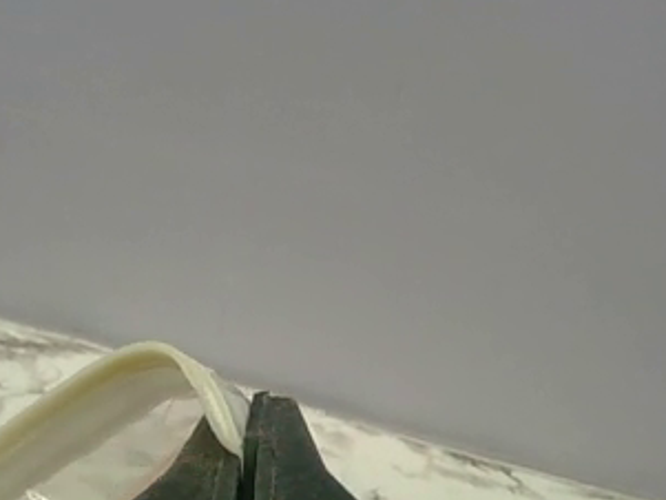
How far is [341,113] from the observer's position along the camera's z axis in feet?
2.313

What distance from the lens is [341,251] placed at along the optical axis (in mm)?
764

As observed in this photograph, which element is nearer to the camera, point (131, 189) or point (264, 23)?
point (264, 23)

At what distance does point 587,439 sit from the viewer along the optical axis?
30.72 inches

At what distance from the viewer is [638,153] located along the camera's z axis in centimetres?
65.3

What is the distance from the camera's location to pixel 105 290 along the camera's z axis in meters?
0.863

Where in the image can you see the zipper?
[3,436]

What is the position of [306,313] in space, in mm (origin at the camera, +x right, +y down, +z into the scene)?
(-25, 59, 806)

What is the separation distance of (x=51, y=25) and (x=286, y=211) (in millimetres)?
255

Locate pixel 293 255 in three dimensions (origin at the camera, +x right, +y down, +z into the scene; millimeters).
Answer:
(-36, 6, 780)

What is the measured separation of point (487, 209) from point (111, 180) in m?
0.342

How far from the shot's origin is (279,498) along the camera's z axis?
9.4 cm

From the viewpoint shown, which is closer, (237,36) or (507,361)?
(237,36)

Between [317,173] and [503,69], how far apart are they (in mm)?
175

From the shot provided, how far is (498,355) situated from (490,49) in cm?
26.8

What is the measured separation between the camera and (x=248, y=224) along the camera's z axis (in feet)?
2.552

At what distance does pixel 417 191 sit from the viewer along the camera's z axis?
2.354 feet

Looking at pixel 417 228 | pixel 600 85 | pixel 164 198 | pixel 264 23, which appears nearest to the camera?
pixel 600 85
